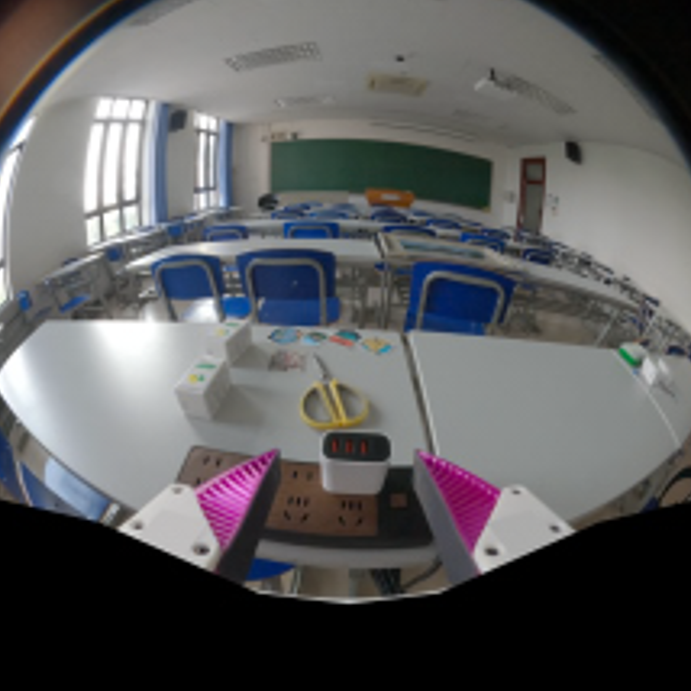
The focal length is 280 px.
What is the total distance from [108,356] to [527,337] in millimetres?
2705

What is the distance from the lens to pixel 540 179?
426.6 centimetres

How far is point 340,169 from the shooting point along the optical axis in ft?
18.818

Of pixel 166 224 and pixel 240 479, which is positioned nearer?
pixel 240 479

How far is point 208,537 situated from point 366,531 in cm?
15.0

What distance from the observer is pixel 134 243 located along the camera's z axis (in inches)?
94.96

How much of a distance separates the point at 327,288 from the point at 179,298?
2.256 ft

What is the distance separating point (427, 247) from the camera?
1180 mm

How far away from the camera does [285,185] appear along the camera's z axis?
5.912 m

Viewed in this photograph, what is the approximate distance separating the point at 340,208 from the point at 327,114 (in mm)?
4014

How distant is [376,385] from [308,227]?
5.567ft

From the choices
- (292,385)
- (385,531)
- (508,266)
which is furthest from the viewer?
(508,266)

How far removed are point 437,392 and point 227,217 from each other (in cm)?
520.2

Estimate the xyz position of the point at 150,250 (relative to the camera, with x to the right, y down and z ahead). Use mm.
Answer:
(-2509, -1225, 2817)

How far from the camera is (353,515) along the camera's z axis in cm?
19.1

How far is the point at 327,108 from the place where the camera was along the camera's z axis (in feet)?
14.360

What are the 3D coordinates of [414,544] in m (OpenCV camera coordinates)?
(0.054, 0.156, 0.176)

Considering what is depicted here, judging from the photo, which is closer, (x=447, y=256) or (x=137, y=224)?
(x=447, y=256)

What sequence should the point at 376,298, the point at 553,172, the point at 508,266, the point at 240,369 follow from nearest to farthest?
the point at 240,369
the point at 508,266
the point at 376,298
the point at 553,172

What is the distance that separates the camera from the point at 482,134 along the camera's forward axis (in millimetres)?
4689

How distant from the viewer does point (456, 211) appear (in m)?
6.215

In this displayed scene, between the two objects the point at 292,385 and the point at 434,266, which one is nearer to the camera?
the point at 292,385

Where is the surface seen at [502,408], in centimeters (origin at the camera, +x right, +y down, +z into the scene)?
(21.4, 8.6, 33.9)
